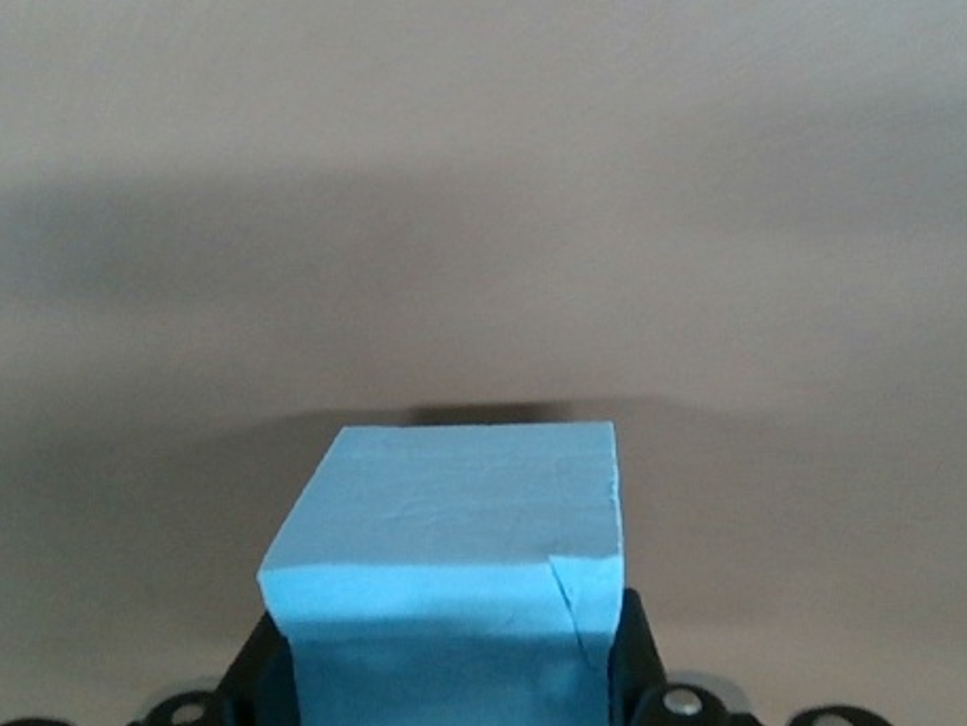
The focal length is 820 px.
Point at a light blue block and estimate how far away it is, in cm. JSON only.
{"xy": [443, 570], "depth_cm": 13.1}
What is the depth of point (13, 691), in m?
0.24
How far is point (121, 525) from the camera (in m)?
0.22
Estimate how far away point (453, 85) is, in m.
0.18
